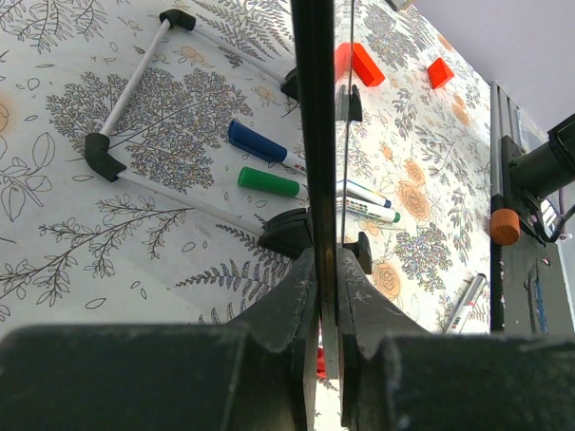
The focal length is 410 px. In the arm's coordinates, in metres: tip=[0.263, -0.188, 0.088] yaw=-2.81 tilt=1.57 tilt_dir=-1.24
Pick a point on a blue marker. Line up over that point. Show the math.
Blue marker: pixel (248, 140)
Spot straight below the gripper: (229, 332)
Error right in the image ≈ -0.013 m (measured parallel to the ground, though from here the point appears right of the landing spot)
Error up in the image ≈ 0.124 m
Image right, in the arm's axes = (cos(yaw), sin(yaw)) = (cos(-2.81), sin(-2.81)) = (-0.946, -0.326)
Image up, in the arm's axes = (-sin(yaw), cos(yaw)) = (0.326, -0.946)
Move = error right × image right + error up × image up = -0.013 × (-0.946, -0.326) + 0.124 × (0.326, -0.946) = (0.053, -0.113) m
New position = tip + move = (0.263, -0.188) + (0.053, -0.113) = (0.316, -0.301) m
Length of the move = √(0.053² + (-0.113)²) = 0.125 m
Lined up before the move (within 0.02 m)? 0.125 ≥ 0.02, so no
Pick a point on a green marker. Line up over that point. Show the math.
Green marker: pixel (256, 179)
Spot straight below the gripper: (229, 332)
Error right in the image ≈ -0.003 m
Error up in the image ≈ 0.095 m
Image right, in the arm's axes = (cos(yaw), sin(yaw)) = (cos(-2.81), sin(-2.81)) = (-0.946, -0.326)
Image up, in the arm's axes = (-sin(yaw), cos(yaw)) = (0.326, -0.946)
Move = error right × image right + error up × image up = -0.003 × (-0.946, -0.326) + 0.095 × (0.326, -0.946) = (0.034, -0.089) m
New position = tip + move = (0.263, -0.188) + (0.034, -0.089) = (0.297, -0.277) m
Length of the move = √(0.034² + (-0.089)²) = 0.095 m
Lined up before the move (within 0.02 m)? 0.095 ≥ 0.02, so no
